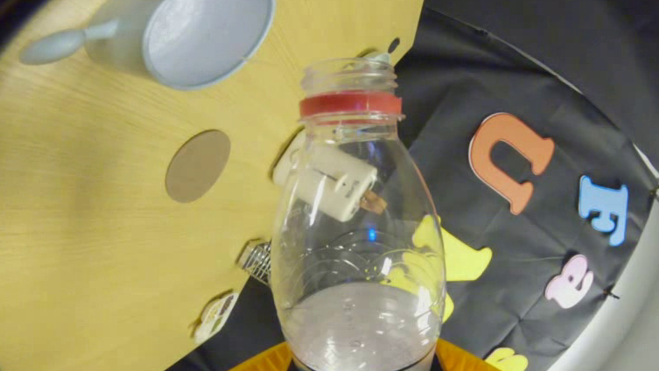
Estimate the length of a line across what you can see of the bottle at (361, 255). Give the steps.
True size ≈ 6.0 cm
Opposite edges: (270, 255), (443, 255)
Size in the image = 443 - 270 = 173 px
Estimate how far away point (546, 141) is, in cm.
88.1
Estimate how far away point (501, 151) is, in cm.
87.4
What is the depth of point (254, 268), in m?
0.631
